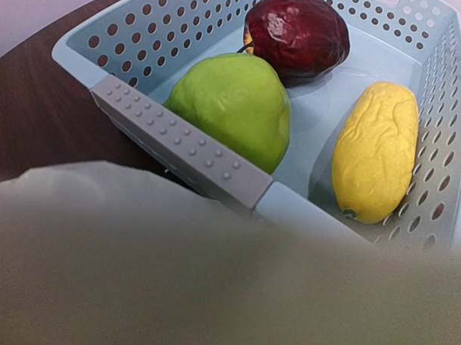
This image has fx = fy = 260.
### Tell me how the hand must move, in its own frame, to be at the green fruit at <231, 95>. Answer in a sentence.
The TCP reaches the green fruit at <231, 95> after a tool-frame translation of 0.3 centimeters to the right, 7.0 centimeters up and 4.7 centimeters forward.

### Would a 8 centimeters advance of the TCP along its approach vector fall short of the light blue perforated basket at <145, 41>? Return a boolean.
True

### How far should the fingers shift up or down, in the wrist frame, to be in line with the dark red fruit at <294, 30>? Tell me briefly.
About 10.6 centimeters up.

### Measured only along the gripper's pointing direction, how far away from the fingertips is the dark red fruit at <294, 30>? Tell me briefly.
Looks like 10.7 centimeters.

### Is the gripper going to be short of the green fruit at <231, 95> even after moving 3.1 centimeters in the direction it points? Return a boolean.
True

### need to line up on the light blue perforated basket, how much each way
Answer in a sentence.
Adjust 5.7 centimeters to the left and 10.0 centimeters up.

